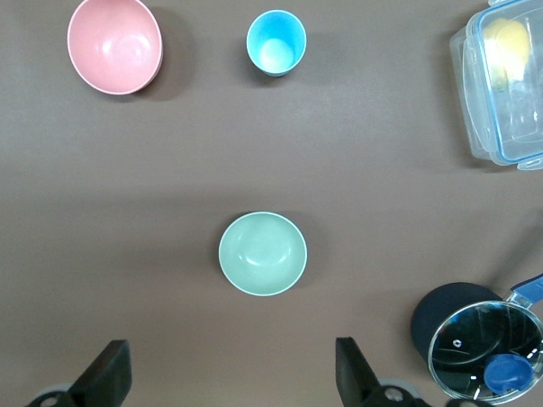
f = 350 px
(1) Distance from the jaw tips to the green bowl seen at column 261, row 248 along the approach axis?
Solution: I'd say 41.7 centimeters.
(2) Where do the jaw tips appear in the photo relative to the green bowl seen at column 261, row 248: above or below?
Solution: In the photo, the jaw tips are below the green bowl seen at column 261, row 248.
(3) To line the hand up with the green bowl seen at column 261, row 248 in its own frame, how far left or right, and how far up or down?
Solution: To center the green bowl seen at column 261, row 248 on the tool axis, the gripper moves 2.2 centimeters right and 4.3 centimeters down.
